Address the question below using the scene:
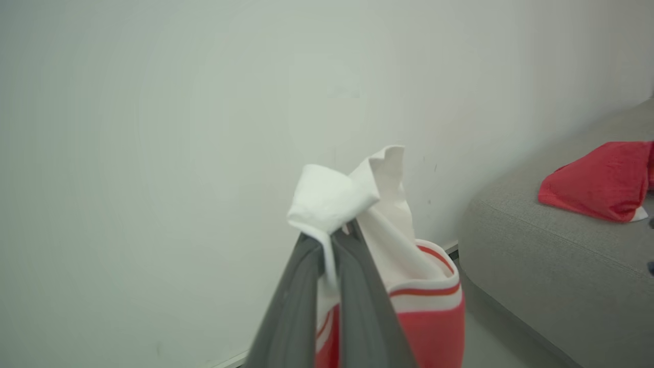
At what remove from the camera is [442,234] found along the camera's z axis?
748 mm

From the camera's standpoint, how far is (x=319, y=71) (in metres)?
0.484

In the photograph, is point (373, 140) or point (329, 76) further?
point (373, 140)

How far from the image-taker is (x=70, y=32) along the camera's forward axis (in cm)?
33.7

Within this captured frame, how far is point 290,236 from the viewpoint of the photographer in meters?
0.578

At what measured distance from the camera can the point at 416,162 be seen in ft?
2.075

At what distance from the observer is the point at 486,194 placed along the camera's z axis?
55.1 centimetres

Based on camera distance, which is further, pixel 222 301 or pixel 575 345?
pixel 222 301

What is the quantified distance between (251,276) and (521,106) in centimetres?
87.0

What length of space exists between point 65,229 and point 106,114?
0.225 metres

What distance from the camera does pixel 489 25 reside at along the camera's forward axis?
0.574m

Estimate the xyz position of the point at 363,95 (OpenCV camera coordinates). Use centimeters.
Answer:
(7.4, -21.1, 52.9)

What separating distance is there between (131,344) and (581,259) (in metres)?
0.893

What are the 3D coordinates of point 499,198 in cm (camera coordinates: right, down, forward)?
(36.5, 1.0, 52.2)

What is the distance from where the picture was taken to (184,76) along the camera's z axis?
0.413 meters

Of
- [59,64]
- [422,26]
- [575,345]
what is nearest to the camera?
[59,64]

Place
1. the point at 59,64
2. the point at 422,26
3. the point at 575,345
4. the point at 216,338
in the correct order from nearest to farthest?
1. the point at 59,64
2. the point at 575,345
3. the point at 422,26
4. the point at 216,338

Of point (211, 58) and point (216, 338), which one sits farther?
point (216, 338)

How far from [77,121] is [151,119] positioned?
111 millimetres

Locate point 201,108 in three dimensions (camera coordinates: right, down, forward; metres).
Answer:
(-0.227, -0.153, 0.437)

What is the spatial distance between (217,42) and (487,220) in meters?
0.624

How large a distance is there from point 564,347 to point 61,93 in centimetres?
95.8

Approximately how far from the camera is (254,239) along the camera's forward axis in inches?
21.66
